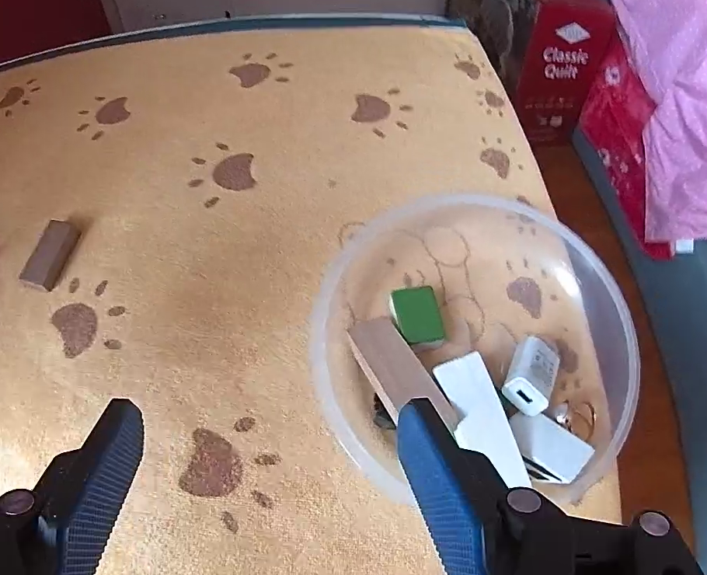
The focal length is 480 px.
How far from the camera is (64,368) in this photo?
29.2 centimetres

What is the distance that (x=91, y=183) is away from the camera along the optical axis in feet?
1.22

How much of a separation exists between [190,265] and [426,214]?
18.2cm

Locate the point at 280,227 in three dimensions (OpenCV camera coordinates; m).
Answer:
(-0.055, -0.046, 0.358)

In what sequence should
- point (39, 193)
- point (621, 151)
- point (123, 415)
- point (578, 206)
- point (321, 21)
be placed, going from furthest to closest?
point (578, 206), point (621, 151), point (321, 21), point (39, 193), point (123, 415)

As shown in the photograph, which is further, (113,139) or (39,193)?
(113,139)

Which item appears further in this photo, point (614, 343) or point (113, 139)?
point (113, 139)

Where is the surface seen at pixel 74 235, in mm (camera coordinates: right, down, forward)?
(-222, -42, 336)

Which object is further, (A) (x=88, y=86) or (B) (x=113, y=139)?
(A) (x=88, y=86)

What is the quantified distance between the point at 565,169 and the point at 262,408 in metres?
1.39

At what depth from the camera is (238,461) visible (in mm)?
276

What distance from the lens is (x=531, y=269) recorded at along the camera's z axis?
1.165 feet

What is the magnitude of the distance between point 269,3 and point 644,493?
1842 mm

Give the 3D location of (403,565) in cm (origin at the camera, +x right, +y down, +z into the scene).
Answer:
(3.6, 16.5, 25.2)

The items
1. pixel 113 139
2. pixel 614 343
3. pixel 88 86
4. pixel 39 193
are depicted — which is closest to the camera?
pixel 614 343

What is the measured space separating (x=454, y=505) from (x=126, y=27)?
1.83 meters

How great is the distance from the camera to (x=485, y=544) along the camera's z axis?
7.2cm

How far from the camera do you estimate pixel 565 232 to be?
1.093 feet

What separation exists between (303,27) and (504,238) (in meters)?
0.34

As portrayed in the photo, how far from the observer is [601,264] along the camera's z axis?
322 mm

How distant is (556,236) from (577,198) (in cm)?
114.0

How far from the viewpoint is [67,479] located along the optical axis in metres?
0.07

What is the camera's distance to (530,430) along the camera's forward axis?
0.903 ft
